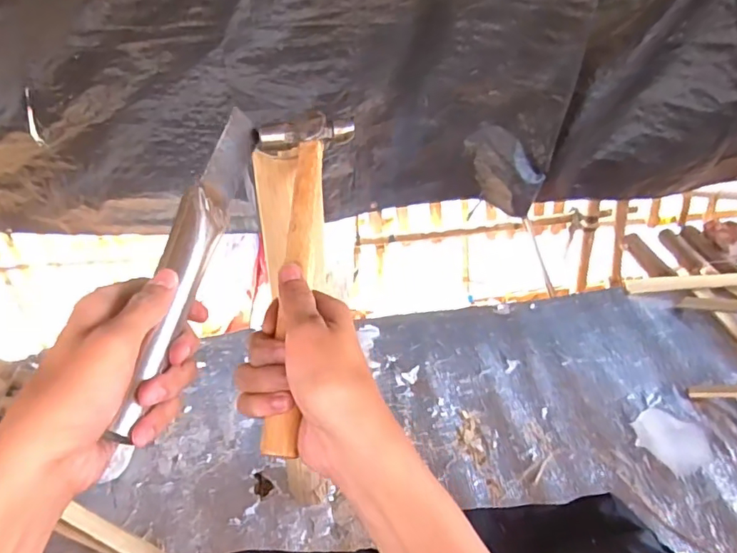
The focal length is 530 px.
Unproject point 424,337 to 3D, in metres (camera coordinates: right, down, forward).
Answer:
(0.101, 0.112, 0.990)

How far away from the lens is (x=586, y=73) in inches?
49.37

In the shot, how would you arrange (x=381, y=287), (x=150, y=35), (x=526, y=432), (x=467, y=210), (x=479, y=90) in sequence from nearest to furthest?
(x=526, y=432), (x=150, y=35), (x=479, y=90), (x=467, y=210), (x=381, y=287)

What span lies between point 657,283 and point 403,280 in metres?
0.835

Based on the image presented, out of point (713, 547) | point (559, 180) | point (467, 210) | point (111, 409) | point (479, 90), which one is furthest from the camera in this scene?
point (467, 210)

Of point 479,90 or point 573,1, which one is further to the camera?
point 479,90

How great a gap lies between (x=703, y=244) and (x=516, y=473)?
0.750m

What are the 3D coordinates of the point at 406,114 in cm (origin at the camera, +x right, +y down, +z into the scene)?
(8.9, -39.3, 130.7)

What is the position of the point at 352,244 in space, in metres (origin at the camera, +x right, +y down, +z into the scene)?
(-0.050, -0.093, 1.542)

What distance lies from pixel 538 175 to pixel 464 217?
295mm

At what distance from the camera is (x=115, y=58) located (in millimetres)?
1081

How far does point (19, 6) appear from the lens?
107.0 centimetres

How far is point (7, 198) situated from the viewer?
1.340 metres

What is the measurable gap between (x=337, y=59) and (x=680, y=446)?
887 millimetres

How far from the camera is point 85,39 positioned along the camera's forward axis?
1.028 m

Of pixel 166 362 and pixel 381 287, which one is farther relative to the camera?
pixel 381 287

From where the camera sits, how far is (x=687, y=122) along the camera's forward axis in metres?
1.283

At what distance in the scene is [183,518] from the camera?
0.719m

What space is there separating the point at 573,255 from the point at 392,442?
150.1 centimetres

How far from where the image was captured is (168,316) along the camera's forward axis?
327 mm

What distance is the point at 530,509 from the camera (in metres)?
0.704

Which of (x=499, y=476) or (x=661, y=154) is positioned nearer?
(x=499, y=476)

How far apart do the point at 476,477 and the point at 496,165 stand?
2.752ft
